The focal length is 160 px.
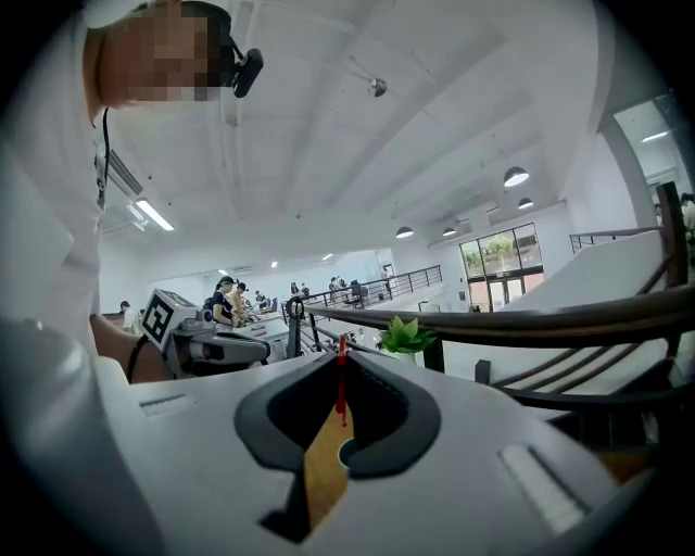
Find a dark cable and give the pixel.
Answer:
(131, 362)

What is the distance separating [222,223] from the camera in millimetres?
3771

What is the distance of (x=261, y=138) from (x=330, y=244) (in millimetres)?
3292

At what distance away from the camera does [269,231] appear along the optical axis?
426.5 cm

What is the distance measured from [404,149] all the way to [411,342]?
158.52 inches

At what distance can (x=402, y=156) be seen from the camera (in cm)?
318.9

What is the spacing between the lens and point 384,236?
5553 millimetres

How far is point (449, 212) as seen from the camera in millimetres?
5509

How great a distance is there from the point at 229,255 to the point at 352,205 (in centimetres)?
387.9

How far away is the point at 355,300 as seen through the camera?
5.552m

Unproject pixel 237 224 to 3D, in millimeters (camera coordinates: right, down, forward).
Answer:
(-2926, -1341, 3931)

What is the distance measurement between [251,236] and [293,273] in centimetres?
180.3

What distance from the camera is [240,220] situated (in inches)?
156.02

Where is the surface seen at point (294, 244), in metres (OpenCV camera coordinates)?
(-1.408, -0.809, 4.531)

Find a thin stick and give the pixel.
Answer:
(342, 381)

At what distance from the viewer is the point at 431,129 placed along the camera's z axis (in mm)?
2407

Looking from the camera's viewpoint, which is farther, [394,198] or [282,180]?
[394,198]

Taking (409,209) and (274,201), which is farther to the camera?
(409,209)

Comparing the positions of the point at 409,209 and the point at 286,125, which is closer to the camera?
the point at 286,125
